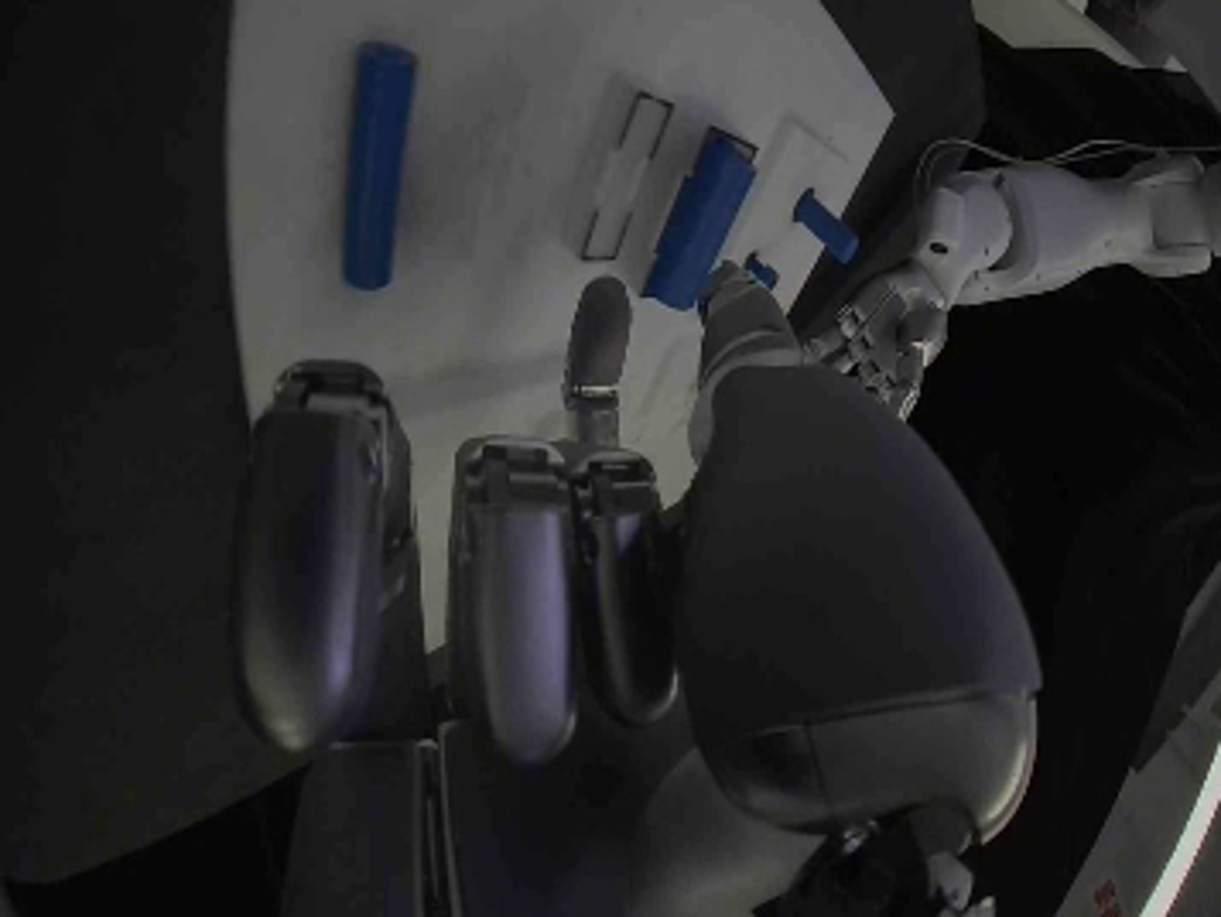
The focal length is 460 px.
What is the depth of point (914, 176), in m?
0.469
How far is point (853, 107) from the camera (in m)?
0.272
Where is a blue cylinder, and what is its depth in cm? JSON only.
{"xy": [384, 80], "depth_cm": 8.2}
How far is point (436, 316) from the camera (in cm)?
14.5
